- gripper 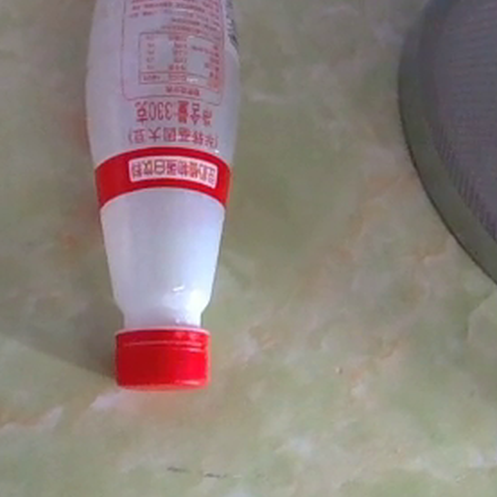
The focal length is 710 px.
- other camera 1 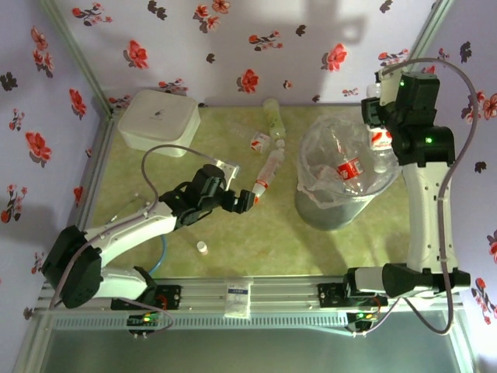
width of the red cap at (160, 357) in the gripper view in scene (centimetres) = 2
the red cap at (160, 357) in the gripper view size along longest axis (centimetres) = 3
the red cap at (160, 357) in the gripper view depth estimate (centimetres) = 22
